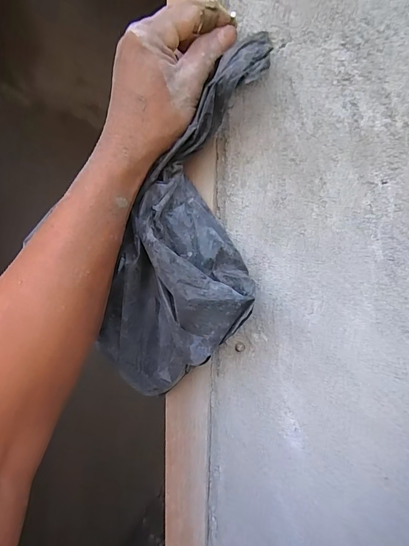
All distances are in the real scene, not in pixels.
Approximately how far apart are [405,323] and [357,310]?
33mm

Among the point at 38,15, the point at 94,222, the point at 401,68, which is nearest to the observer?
the point at 94,222

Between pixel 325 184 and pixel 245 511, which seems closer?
pixel 325 184

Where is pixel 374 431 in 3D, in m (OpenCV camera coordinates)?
(0.134, 0.126, 0.280)

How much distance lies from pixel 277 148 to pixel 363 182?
0.222 ft

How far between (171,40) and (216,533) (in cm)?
42.0

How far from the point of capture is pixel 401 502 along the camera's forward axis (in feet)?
0.904

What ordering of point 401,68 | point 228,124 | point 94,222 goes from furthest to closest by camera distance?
1. point 228,124
2. point 401,68
3. point 94,222

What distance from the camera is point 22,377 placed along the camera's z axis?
0.188 m

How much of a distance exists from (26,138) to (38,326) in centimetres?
104.5

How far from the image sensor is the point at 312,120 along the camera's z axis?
0.273m

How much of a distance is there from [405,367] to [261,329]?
0.109 metres

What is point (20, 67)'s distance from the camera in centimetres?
96.9

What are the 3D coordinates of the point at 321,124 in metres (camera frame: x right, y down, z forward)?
(0.086, -0.108, 0.272)

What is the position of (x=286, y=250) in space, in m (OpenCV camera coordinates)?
(0.065, -0.018, 0.287)

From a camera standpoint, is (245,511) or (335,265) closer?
(335,265)

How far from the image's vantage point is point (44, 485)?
1208 mm

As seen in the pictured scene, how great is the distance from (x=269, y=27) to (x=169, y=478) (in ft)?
1.318

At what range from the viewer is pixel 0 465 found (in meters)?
0.180

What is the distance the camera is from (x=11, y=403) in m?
0.184

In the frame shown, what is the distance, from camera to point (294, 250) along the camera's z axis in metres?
0.286

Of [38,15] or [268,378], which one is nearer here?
[268,378]

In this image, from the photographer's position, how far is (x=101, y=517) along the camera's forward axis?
131.9cm
